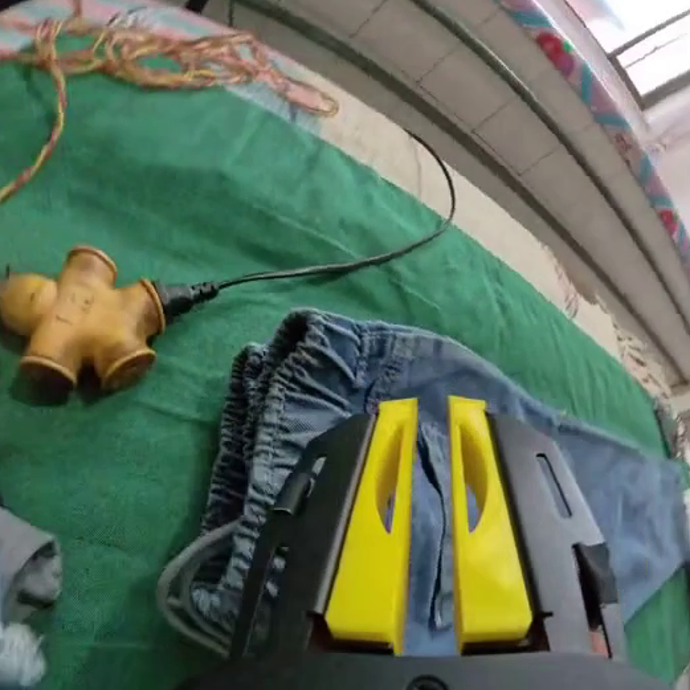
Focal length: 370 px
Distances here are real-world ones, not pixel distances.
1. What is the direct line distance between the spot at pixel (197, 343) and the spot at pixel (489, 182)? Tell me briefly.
Approximately 1.164 meters.
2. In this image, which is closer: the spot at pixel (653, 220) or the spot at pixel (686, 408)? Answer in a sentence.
It's the spot at pixel (653, 220).
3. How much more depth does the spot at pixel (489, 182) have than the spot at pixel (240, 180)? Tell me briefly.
About 0.803 meters further away.
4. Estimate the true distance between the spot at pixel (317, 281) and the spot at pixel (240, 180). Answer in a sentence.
I'd say 0.115 meters.
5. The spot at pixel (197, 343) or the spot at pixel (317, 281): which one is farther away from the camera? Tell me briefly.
The spot at pixel (317, 281).
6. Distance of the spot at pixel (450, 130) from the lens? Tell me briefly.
Depth: 1.008 meters.
